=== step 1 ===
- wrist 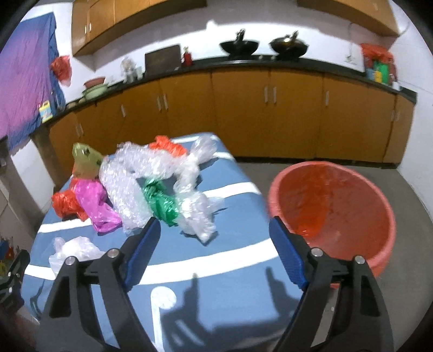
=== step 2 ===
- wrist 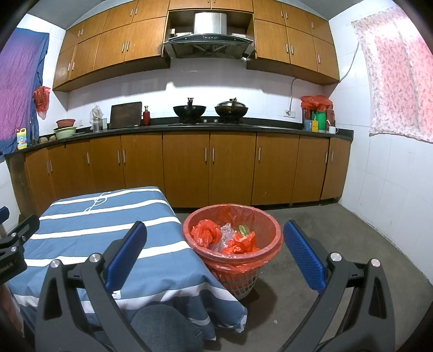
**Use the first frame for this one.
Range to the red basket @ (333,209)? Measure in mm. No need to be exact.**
360 millimeters

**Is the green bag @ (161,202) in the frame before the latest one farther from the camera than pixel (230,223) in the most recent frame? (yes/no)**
No

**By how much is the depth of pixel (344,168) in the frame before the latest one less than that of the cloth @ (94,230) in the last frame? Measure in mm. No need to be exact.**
57 millimeters

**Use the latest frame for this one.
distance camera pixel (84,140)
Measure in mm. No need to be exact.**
1195 millimeters

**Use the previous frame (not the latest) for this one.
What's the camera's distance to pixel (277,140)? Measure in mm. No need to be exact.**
1131 millimeters

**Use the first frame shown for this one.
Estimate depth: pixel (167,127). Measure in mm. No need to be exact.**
1226 millimeters

